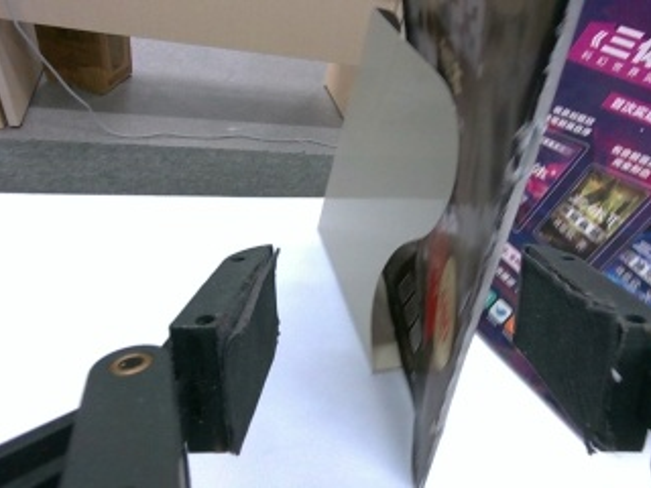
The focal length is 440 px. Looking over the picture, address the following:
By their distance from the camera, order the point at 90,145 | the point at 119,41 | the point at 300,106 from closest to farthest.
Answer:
the point at 90,145 → the point at 119,41 → the point at 300,106

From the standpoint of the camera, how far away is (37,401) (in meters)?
0.231

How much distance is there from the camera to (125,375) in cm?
6.6

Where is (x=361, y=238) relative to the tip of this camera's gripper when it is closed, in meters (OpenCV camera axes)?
(0.004, -0.011, 0.173)

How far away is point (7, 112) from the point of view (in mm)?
1429

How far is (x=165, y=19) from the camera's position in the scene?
1.320 m

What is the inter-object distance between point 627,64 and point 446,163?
0.515ft

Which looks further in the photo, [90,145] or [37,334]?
[90,145]

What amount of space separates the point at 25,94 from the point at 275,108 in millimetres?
876

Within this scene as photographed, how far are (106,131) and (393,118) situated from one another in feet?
5.182

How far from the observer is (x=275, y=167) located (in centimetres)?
161.9

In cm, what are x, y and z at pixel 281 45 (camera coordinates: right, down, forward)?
(-13.9, -64.5, 144.9)

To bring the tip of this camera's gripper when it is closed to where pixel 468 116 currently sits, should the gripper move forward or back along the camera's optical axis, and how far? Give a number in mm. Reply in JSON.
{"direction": "forward", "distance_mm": 47}

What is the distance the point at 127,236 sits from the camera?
32.0 centimetres

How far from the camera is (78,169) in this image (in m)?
1.405

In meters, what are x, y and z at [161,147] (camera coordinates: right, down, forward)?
(-0.560, -0.333, 1.570)

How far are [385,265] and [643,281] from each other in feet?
0.500

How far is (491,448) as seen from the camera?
25.3cm

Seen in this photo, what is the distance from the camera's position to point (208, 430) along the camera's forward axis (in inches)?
2.90

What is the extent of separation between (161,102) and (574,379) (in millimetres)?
1925

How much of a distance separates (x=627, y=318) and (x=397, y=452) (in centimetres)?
20.4

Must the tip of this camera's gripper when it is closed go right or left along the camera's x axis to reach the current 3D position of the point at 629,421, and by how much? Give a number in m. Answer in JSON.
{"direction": "right", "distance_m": 0.031}

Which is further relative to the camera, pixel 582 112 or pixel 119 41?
pixel 119 41

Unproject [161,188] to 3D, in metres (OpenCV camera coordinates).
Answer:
(-0.508, -0.175, 1.426)

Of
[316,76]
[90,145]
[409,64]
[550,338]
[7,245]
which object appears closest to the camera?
[550,338]

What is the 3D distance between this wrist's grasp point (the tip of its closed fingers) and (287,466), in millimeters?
161
